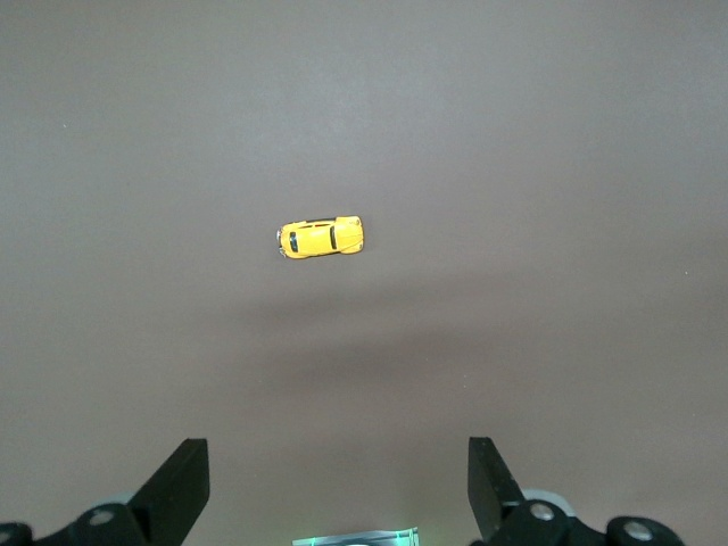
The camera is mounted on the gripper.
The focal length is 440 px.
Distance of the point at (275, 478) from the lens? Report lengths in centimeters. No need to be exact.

66 centimeters

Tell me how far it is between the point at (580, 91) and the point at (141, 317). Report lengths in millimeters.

648 millimeters

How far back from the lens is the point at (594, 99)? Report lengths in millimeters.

557 millimeters

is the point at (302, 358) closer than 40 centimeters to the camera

no

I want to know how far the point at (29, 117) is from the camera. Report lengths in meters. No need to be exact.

0.54 meters

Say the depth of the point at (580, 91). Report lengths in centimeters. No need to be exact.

55 centimeters

